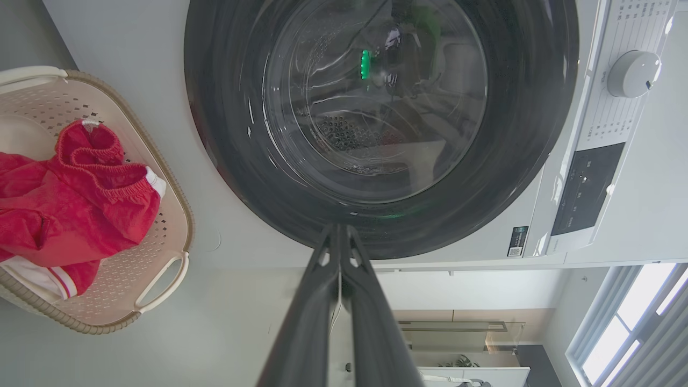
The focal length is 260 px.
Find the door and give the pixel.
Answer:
(376, 108)

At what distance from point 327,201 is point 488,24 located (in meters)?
0.300

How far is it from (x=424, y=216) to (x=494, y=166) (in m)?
0.116

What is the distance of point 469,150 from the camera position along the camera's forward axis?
357mm

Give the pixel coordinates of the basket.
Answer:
[162, 280]

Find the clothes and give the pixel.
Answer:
[70, 204]

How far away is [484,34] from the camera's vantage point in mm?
289

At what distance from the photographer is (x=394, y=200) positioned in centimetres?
40.6

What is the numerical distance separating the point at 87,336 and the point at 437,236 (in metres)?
0.545

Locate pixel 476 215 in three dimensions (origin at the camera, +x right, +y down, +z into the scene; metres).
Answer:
(0.183, 0.035, 0.364)

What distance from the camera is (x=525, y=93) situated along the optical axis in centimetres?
28.8

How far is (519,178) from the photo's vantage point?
33.3 centimetres

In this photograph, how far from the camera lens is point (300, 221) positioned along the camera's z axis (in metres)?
0.408

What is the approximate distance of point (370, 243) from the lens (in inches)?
16.49

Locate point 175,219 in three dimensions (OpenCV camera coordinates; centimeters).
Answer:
(-26.4, 4.5, 40.6)

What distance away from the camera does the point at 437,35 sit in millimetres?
313

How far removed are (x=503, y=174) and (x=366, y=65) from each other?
228 millimetres
